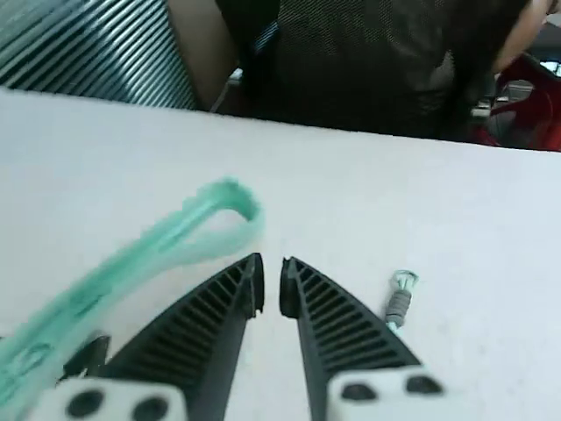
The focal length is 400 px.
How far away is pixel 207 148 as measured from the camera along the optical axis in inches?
19.50

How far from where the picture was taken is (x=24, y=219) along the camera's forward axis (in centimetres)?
45.3

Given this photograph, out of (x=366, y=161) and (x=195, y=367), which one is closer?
(x=195, y=367)

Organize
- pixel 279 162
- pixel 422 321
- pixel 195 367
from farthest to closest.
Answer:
pixel 279 162, pixel 422 321, pixel 195 367

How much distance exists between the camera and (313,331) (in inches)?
3.97

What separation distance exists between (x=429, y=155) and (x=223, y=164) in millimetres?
239

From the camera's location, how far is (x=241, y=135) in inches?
19.85

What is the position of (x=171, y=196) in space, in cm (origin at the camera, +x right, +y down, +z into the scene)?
(-11.8, -0.8, 45.3)

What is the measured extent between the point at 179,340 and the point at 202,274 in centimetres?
29.6

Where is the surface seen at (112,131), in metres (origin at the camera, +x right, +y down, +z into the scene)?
(-0.217, -0.098, 0.534)

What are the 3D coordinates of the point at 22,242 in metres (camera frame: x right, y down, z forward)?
(-0.274, 0.042, 0.433)

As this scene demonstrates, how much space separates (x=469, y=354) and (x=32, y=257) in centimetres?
42.7

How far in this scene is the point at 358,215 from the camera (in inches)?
16.24

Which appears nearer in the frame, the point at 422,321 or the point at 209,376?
the point at 209,376

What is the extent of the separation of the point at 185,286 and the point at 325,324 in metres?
0.297

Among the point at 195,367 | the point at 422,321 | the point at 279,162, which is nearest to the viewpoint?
the point at 195,367

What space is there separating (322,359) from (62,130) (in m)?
0.562

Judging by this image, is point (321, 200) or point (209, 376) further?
point (321, 200)

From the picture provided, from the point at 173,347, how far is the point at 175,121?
18.76 inches

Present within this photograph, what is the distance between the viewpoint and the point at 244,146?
1.611 ft

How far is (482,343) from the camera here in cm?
32.5

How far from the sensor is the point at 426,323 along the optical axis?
33.9 cm

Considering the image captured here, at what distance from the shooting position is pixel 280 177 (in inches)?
17.90
